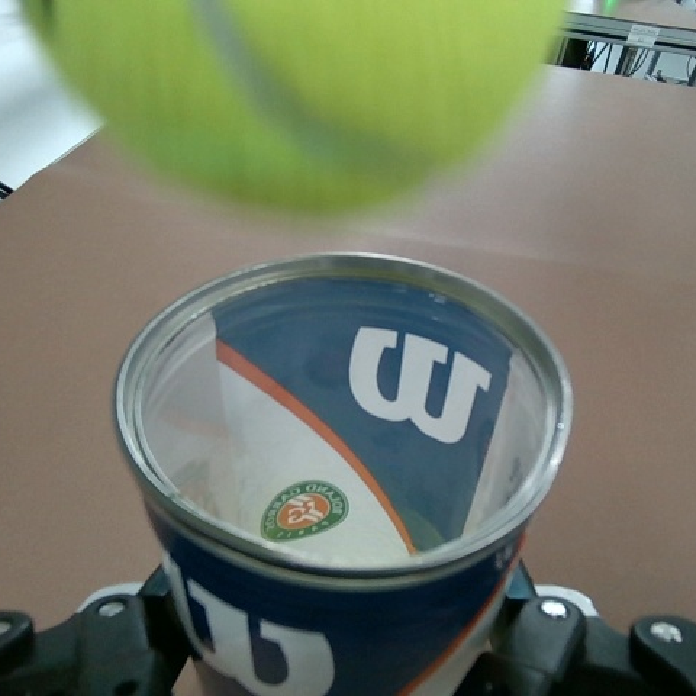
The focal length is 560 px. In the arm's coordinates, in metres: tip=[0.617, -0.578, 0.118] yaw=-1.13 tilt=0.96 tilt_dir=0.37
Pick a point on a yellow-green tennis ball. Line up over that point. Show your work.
Yellow-green tennis ball: at (312, 105)
Going straight down, the gripper lands at: (347, 573)
Gap right in the picture ~ -0.014 m
Gap up in the picture ~ 0.032 m
Picture right, in the arm's axes = (cos(yaw), sin(yaw)) = (cos(-1.13), sin(-1.13)) = (0.427, -0.904)
Picture up, in the arm's axes = (-sin(yaw), cos(yaw)) = (0.904, 0.427)
Move = gap right * picture right + gap up * picture up = -0.014 * (0.427, -0.904) + 0.032 * (0.904, 0.427) = (0.023, 0.026) m
Goal = tip + move = (0.617, -0.578) + (0.023, 0.026) = (0.640, -0.552) m
Length of the move = sqrt(0.023**2 + 0.026**2) = 0.035 m
Lined up to begin with (within 0.02 m)? 0.035 >= 0.02, so no
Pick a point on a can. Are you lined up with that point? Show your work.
Can: at (344, 424)
Going straight down, the gripper lands at: (347, 573)
Gap right in the picture ~ -0.004 m
Gap up in the picture ~ 0.025 m
Picture right, in the arm's axes = (cos(yaw), sin(yaw)) = (cos(-1.13), sin(-1.13)) = (0.427, -0.904)
Picture up, in the arm's axes = (-sin(yaw), cos(yaw)) = (0.904, 0.427)
Move = gap right * picture right + gap up * picture up = -0.004 * (0.427, -0.904) + 0.025 * (0.904, 0.427) = (0.021, 0.014) m
Goal = tip + move = (0.617, -0.578) + (0.021, 0.014) = (0.638, -0.564) m
Length of the move = sqrt(0.021**2 + 0.014**2) = 0.025 m
Lined up (within 0.02 m)? 0.025 >= 0.02, so no
